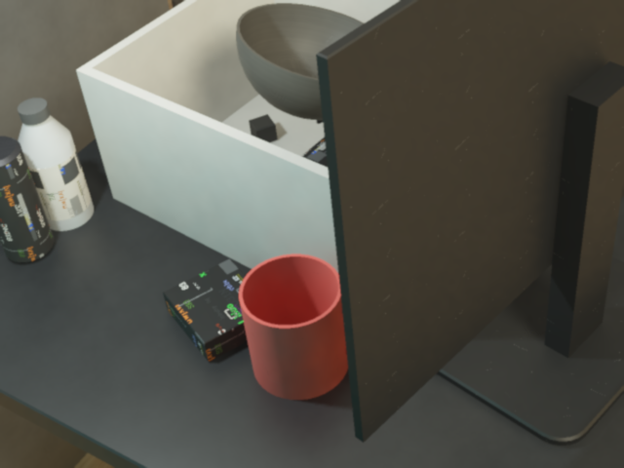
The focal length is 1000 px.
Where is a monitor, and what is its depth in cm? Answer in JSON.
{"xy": [481, 207], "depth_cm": 70.2}
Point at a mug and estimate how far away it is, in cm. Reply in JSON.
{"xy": [299, 347], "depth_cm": 84.9}
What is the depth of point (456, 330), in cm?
75.8
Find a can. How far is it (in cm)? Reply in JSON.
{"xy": [20, 208], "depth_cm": 101.5}
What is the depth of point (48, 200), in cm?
107.0
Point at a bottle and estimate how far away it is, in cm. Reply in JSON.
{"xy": [54, 167], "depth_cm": 104.3}
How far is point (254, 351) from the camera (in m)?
0.878
